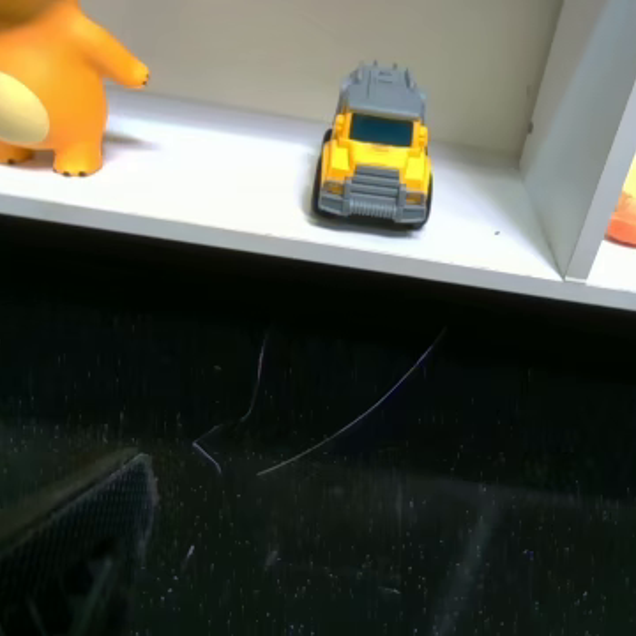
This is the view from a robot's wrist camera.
Q: Say how the jaws should travel, in their own frame, to arrive at the orange toy @ [39, 53]. Roughly is fine. Use a full sentence.
A: The gripper-frame move from the fingertips to the orange toy @ [39, 53] is 7 inches to the left, 3 inches up and 9 inches forward.
Q: Would the hand remain short of the yellow truck following a 6.1 inches forward move along its axis?
A: yes
Q: aligned with the yellow truck within 2 inches?
A: yes
